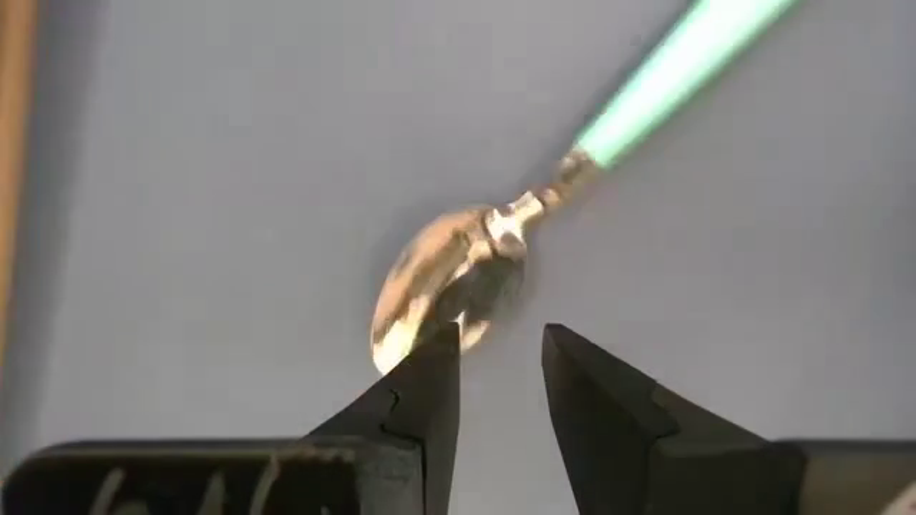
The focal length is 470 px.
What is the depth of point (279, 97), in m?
0.12
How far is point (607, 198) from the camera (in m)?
0.14
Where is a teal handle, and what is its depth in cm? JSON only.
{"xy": [720, 26], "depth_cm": 12.2}
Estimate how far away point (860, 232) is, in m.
0.16
